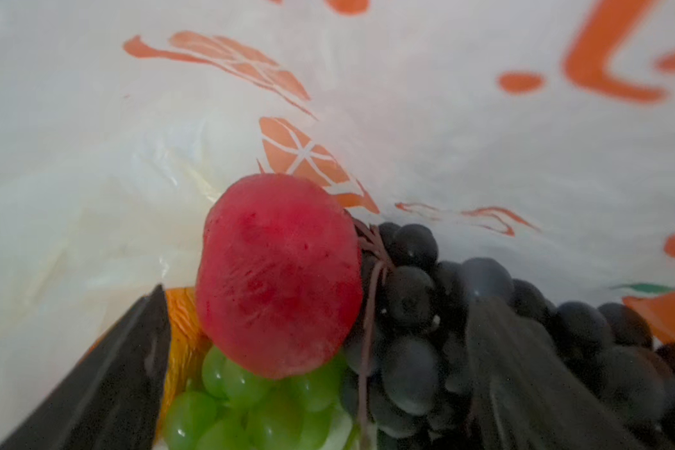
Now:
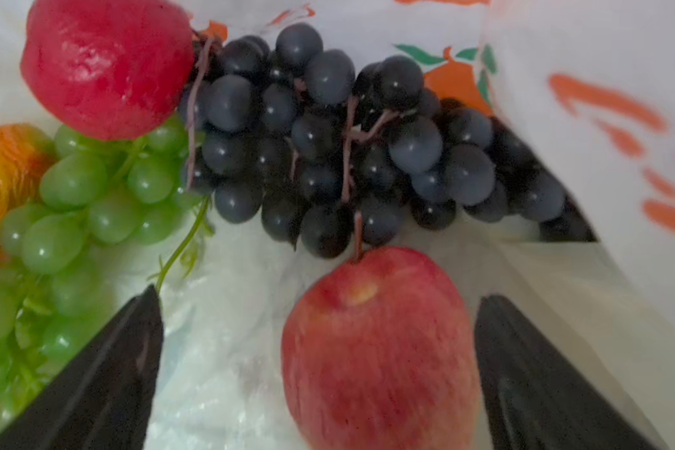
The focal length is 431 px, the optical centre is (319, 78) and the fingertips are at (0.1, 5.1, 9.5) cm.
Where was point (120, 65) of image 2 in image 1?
[294, 305]
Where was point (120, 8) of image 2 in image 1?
[298, 236]
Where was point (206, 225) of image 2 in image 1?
[360, 441]
